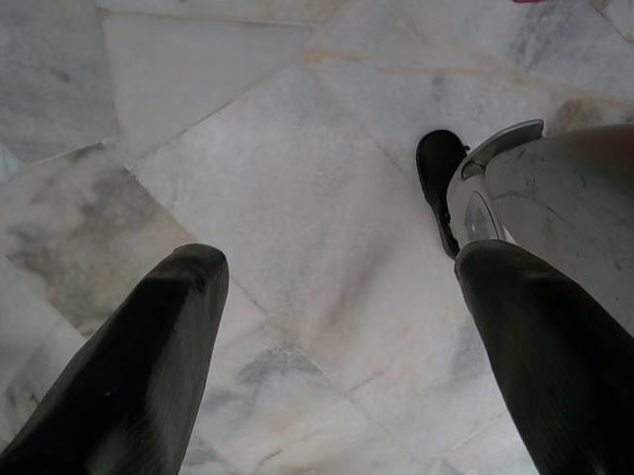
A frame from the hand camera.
Under 2in from the camera, the point at x=186, y=287? Answer: No.
From the camera, how far is the point at x=83, y=208? Answer: 26.1in.
how far behind the point at x=379, y=68, depth-wise, is the point at x=91, y=218? Answer: 4.1in.
camera to the point at x=339, y=232 distance pls Answer: 24.3in.
At what distance from the camera does the point at x=420, y=80 appear? Answer: 22.0in.
What's the depth of the point at x=316, y=187 in this frame? Answer: 23.9in.
